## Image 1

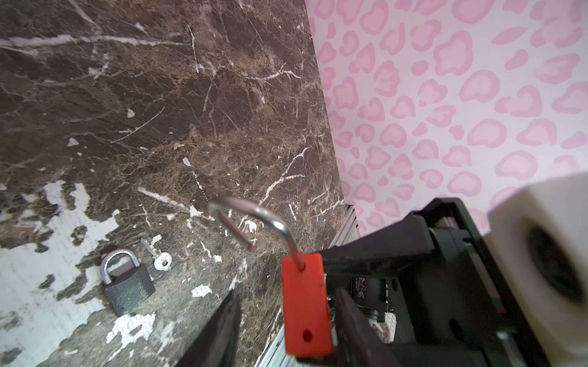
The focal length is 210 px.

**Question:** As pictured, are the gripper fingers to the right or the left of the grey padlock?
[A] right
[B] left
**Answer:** A

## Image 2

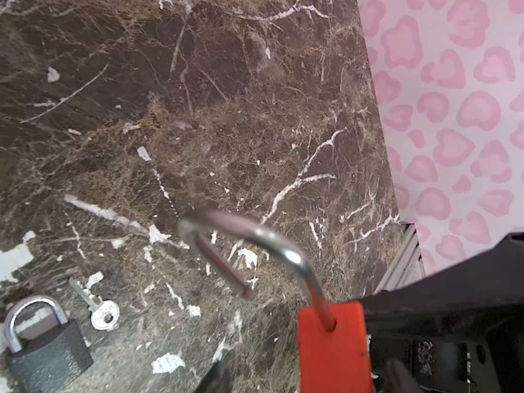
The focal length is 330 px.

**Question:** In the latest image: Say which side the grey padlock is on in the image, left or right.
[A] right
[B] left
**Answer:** B

